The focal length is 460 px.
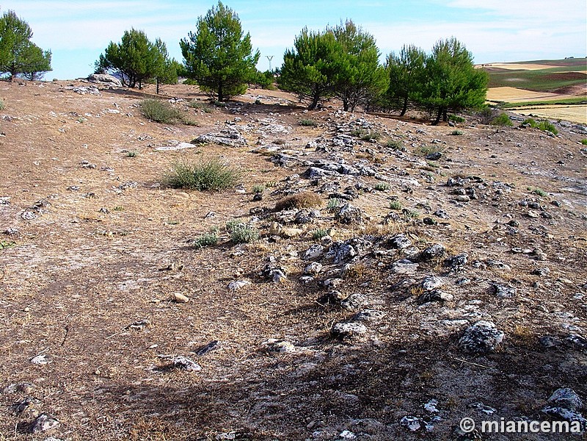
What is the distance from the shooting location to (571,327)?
3760mm

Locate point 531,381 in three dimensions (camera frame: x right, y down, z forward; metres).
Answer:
(1.57, 1.06, 3.05)

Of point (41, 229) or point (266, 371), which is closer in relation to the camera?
point (266, 371)

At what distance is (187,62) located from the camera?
27016 mm

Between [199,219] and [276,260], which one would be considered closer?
[276,260]

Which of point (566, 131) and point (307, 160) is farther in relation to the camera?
point (566, 131)

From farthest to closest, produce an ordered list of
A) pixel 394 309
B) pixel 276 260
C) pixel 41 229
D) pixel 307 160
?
pixel 307 160 → pixel 41 229 → pixel 276 260 → pixel 394 309

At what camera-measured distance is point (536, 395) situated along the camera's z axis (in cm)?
290

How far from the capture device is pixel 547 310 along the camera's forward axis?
4.09 meters

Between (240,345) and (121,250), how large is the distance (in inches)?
132

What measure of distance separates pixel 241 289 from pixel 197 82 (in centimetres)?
2543

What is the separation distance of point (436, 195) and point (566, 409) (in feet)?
25.3

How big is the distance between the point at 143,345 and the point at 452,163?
13.1 metres

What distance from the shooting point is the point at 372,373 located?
3342 millimetres

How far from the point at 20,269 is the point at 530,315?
19.4 feet

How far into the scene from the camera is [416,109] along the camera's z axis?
106ft

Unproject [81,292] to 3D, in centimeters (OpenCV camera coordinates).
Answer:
(-248, 84, 542)

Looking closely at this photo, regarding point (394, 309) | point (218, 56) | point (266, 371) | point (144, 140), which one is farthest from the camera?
point (218, 56)

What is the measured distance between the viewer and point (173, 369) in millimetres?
3777

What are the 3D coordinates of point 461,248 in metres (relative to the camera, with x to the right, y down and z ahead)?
(2.19, 0.37, 6.00)

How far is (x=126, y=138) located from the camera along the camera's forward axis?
15672 millimetres

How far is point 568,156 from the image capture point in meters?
17.9

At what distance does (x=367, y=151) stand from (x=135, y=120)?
9702 mm
